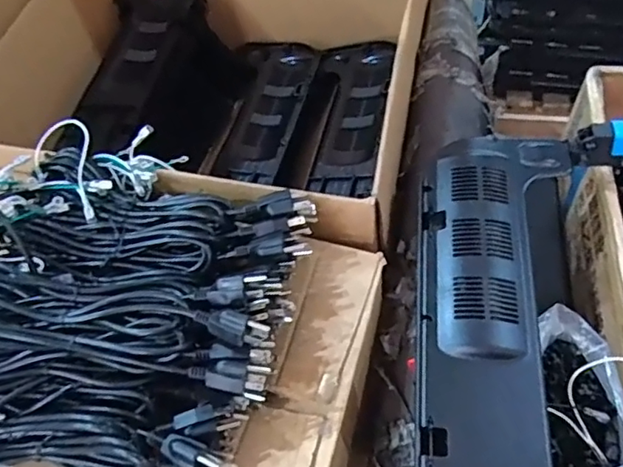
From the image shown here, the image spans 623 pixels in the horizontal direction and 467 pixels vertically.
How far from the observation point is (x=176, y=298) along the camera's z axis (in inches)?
20.39

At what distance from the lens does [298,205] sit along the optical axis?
0.583 meters

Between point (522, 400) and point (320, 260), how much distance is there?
23.9cm

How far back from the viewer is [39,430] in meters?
0.497

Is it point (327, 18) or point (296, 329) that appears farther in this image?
point (327, 18)

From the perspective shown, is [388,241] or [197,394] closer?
[197,394]

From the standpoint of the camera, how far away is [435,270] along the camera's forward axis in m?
0.591

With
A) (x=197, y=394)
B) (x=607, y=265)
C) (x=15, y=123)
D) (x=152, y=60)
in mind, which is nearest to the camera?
(x=197, y=394)

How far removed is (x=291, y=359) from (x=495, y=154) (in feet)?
1.115

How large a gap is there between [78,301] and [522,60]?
168.0cm

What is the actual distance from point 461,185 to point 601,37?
141.9cm

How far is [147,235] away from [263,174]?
34.1cm

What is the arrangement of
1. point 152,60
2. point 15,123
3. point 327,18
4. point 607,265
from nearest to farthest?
point 607,265 → point 15,123 → point 152,60 → point 327,18

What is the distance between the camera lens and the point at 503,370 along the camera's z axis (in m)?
0.537

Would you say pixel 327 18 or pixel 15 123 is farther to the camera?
pixel 327 18

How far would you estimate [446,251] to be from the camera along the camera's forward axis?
600mm

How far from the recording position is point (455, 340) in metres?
0.554

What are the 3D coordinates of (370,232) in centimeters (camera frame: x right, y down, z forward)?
(6.5, -0.1, 62.4)

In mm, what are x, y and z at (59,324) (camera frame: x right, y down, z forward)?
(-225, 81, 509)

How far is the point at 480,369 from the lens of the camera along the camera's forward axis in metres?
0.539

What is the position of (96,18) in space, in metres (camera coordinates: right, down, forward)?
(-0.371, -0.369, 0.982)

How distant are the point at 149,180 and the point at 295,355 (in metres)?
0.252

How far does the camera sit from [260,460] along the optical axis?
0.519 m
